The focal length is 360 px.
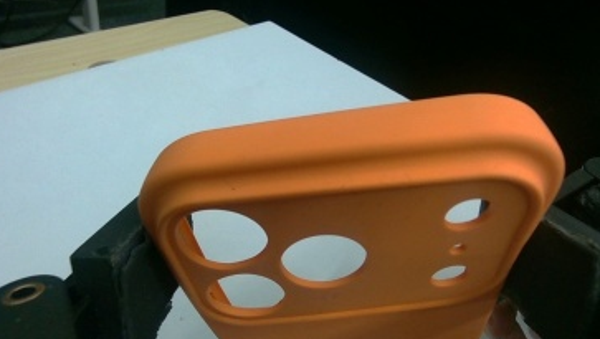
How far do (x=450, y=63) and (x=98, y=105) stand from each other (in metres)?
0.750

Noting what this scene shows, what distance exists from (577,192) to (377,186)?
0.402ft

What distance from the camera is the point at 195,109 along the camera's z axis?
337mm

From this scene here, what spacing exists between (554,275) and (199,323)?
17.9 centimetres

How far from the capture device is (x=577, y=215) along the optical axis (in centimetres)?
13.2

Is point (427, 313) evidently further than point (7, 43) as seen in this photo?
No

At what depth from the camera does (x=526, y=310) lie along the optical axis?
0.247 ft

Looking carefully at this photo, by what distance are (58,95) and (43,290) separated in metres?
0.301

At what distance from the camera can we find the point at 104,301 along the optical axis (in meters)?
0.065

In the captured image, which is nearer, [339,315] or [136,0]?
[339,315]

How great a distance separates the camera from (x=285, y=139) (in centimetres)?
6.1

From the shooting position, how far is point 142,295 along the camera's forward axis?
7.1 centimetres

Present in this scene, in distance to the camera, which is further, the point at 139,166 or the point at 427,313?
the point at 139,166

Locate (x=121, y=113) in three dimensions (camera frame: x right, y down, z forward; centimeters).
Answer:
(-15.3, -4.8, 30.7)

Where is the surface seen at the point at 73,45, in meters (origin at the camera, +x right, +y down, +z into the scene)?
(-0.252, -0.138, 0.399)

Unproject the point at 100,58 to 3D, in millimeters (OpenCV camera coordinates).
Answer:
(-220, -122, 394)

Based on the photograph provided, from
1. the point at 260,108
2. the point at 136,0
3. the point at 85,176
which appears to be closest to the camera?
the point at 85,176

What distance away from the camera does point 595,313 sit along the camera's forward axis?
0.203 ft

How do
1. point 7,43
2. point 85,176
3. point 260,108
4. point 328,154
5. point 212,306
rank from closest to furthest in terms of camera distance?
point 328,154 < point 212,306 < point 85,176 < point 260,108 < point 7,43

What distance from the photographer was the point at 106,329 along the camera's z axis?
0.067 m

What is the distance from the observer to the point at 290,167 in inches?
2.31

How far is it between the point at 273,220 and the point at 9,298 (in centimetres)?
4.6

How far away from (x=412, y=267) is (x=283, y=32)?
508mm
